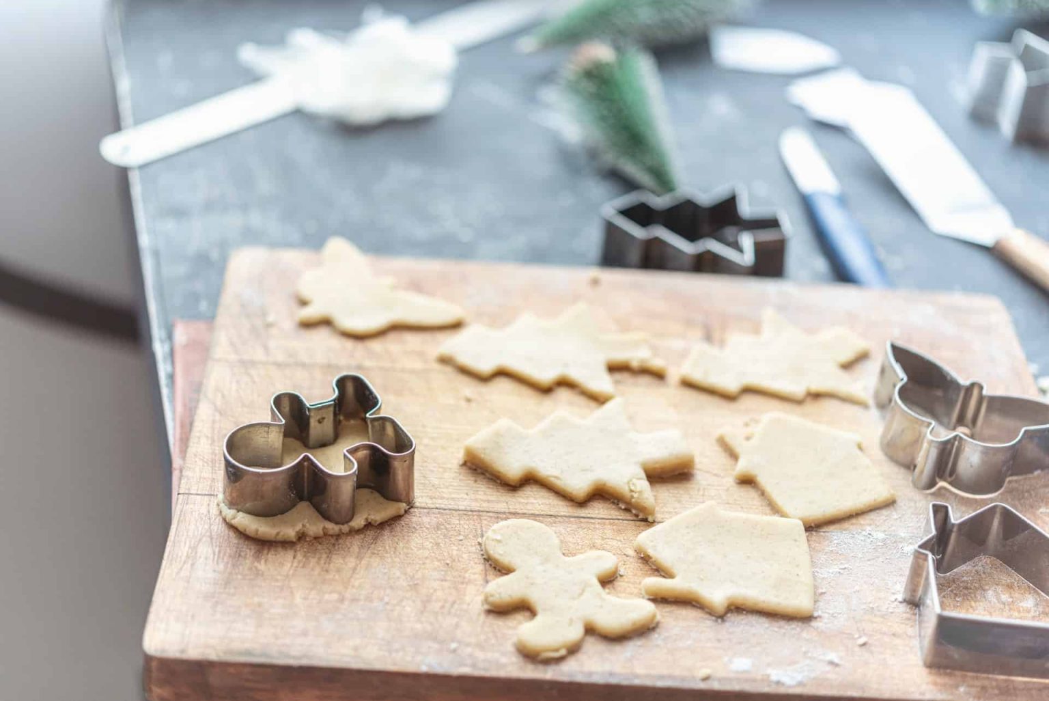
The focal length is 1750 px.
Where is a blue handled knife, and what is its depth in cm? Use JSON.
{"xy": [832, 213], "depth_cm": 81.4}
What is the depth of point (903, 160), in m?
0.867
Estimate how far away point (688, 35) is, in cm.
98.7
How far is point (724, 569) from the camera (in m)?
0.597
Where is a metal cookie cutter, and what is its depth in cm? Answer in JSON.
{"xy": [306, 472], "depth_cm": 60.5}
